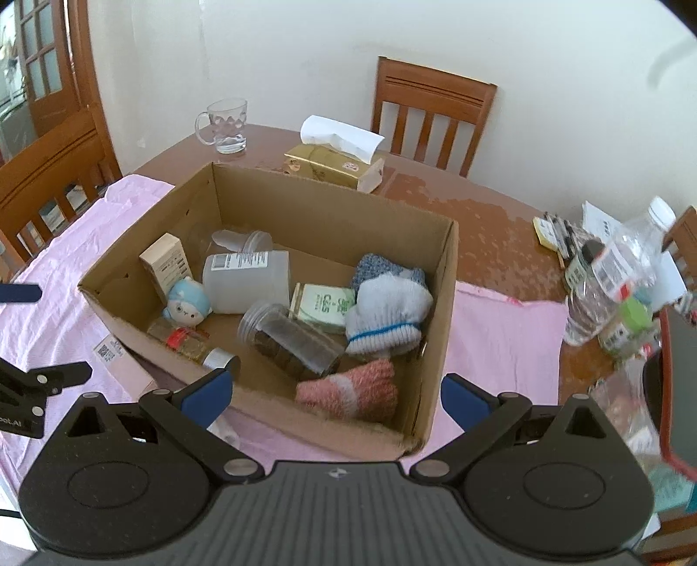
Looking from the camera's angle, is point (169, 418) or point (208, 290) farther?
point (208, 290)

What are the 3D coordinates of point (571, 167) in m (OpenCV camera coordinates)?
(0.798, -0.446, 0.822)

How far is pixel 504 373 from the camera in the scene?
30.9cm

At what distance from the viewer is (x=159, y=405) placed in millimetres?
77

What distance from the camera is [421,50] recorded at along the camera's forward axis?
2.542 ft

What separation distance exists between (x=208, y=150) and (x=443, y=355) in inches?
23.69

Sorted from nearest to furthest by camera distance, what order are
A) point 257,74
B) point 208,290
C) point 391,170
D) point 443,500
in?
1. point 443,500
2. point 208,290
3. point 391,170
4. point 257,74

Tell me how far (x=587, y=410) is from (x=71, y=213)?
91.2 centimetres

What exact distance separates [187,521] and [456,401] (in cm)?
10.3

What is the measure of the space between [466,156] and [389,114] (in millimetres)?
291

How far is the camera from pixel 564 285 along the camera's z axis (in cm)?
40.4

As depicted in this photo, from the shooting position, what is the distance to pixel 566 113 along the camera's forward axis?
0.71 m

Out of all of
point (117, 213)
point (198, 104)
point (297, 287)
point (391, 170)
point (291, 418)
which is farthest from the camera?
point (198, 104)

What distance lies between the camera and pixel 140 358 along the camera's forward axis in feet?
0.87

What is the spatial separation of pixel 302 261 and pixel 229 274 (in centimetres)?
11.6

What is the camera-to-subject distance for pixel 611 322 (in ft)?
1.03

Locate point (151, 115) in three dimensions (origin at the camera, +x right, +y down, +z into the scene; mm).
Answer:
(-992, -985, 1329)

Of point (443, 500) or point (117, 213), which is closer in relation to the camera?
point (443, 500)

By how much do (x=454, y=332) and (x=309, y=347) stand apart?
0.17 m

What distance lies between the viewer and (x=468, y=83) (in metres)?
0.78

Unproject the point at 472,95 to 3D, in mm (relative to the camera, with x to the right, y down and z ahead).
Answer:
(420, -629, 794)

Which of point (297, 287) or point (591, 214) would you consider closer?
point (297, 287)

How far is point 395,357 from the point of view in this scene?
0.31 metres
